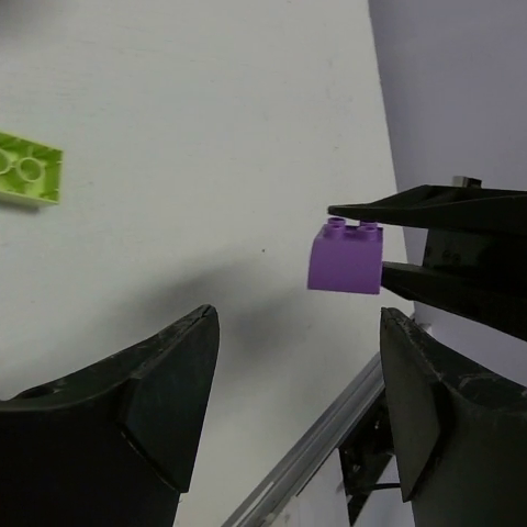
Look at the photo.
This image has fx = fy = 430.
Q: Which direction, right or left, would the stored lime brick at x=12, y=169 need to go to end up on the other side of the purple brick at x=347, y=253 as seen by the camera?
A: right
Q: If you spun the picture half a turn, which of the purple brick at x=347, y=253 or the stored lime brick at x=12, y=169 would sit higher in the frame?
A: the purple brick
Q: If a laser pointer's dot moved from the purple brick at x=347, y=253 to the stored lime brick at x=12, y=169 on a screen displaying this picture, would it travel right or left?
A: left
